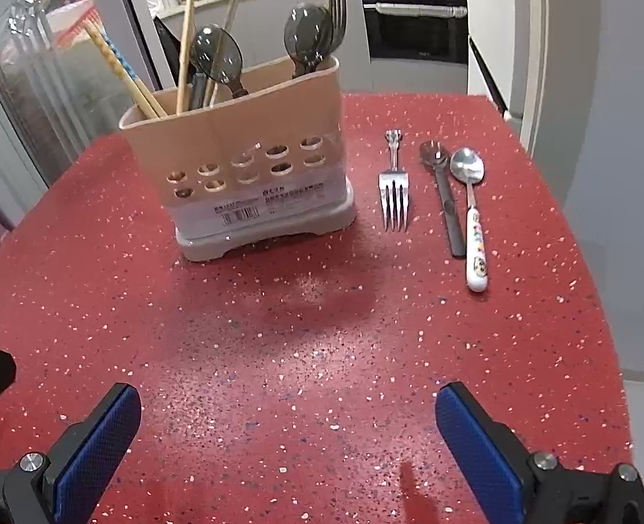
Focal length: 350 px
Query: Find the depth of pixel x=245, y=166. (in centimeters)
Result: Around 23.4 cm.
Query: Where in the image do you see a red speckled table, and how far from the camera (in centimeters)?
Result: x=296, y=342, 21.9 cm
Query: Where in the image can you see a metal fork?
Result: x=394, y=189
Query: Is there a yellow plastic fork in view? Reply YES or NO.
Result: NO.
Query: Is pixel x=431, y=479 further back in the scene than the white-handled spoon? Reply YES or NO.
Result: NO.
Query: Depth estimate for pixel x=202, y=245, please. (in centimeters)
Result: Close to 27.5 cm.
